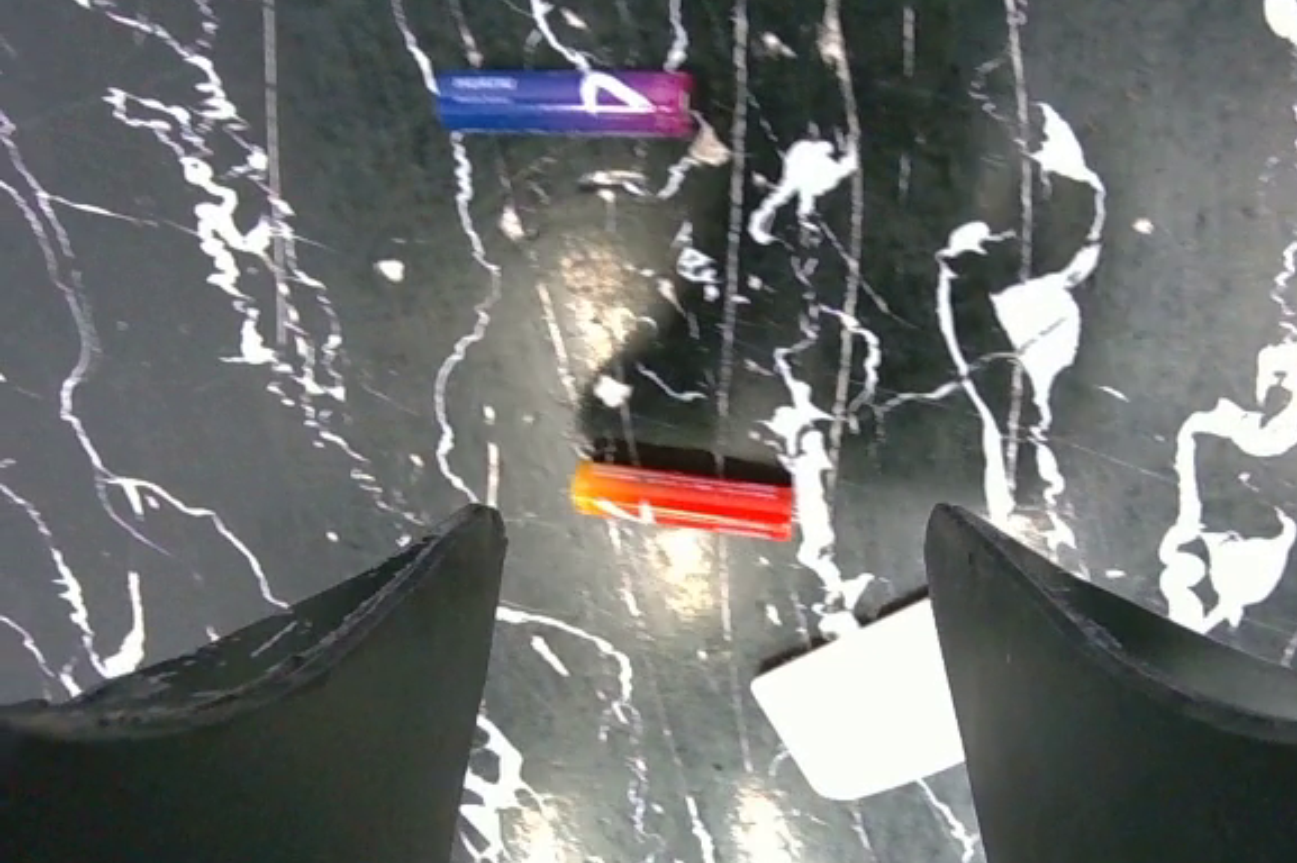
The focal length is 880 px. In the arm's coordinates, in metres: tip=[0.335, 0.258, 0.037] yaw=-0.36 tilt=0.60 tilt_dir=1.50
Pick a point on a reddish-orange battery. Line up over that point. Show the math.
Reddish-orange battery: at (666, 500)
Going straight down, the gripper lands at: (738, 494)
Offset right in the image ≈ -0.014 m
Offset up in the image ≈ -0.002 m
Image right, in the arm's axes = (cos(yaw), sin(yaw)) = (cos(-0.36), sin(-0.36)) = (0.936, -0.352)
Image up, in the arm's axes = (-sin(yaw), cos(yaw)) = (0.352, 0.936)
Move = offset right * image right + offset up * image up = -0.014 * (0.936, -0.352) + (-0.002) * (0.352, 0.936) = (-0.014, 0.003) m
Target = tip + move = (0.335, 0.258) + (-0.014, 0.003) = (0.321, 0.261) m
Length of the move = sqrt((-0.014)^2 + 0.003^2) = 0.014 m
Lined up already (within 0.02 m)? 0.014 < 0.02, so yes
